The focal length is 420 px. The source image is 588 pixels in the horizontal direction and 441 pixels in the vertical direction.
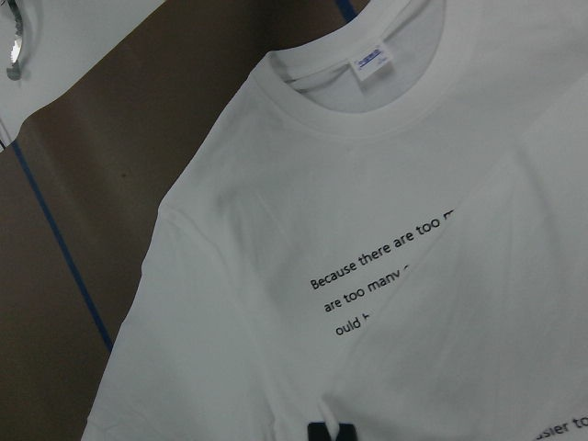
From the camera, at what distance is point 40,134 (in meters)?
0.479

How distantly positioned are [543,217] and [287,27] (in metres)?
0.251

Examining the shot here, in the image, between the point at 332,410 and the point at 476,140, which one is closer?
the point at 332,410

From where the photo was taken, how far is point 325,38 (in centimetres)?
35.4

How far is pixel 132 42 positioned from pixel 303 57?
0.183 m

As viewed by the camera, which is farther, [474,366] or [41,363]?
[41,363]

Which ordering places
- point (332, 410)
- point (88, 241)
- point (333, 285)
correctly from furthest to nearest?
point (88, 241) > point (333, 285) > point (332, 410)

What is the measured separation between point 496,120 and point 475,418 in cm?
20.5

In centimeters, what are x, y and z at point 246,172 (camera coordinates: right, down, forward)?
(-4.5, -4.3, 39.2)

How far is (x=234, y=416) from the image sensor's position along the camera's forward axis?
42.2 cm

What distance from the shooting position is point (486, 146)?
318 millimetres

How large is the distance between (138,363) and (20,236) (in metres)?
0.215

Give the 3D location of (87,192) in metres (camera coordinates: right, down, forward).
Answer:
(-0.226, -0.029, 0.464)

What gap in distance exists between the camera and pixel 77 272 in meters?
0.482

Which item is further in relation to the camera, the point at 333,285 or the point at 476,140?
the point at 333,285

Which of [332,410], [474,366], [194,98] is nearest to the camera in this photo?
[332,410]

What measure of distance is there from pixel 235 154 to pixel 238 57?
8.7cm

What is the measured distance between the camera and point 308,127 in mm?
367

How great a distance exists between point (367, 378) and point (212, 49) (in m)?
0.316

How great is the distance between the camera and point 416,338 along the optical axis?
24.2 cm

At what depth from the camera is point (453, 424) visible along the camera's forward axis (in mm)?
233

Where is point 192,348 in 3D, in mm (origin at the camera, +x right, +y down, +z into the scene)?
(-105, 132, 434)

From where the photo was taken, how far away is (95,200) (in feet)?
1.513
